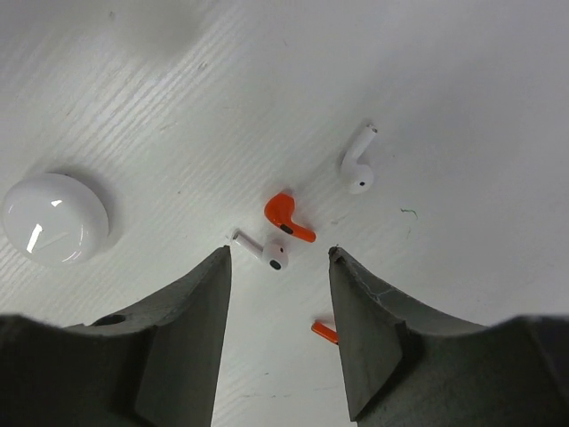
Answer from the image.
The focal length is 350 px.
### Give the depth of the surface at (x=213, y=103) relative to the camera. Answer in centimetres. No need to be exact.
16

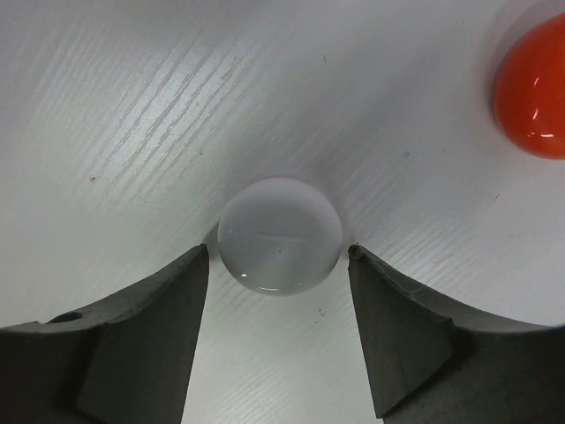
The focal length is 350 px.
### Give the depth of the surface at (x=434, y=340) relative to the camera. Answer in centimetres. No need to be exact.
7

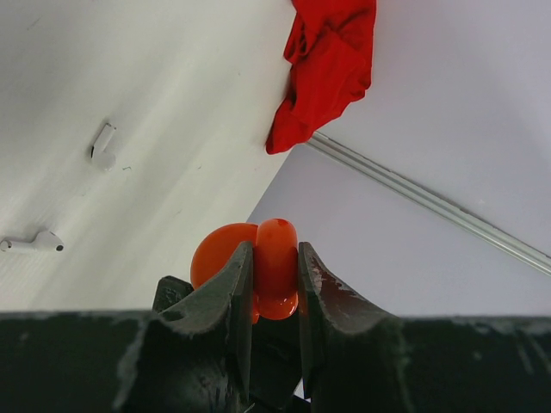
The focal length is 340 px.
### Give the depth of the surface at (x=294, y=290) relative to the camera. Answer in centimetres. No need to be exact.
14

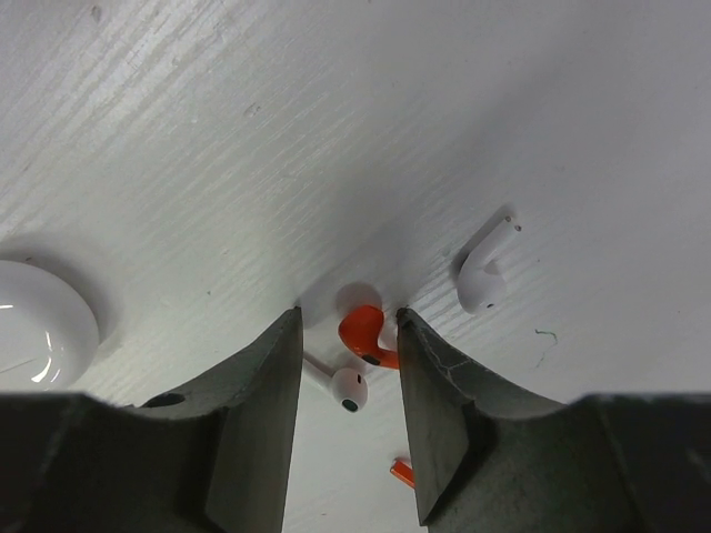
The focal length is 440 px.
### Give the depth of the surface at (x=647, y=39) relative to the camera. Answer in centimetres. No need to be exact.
11

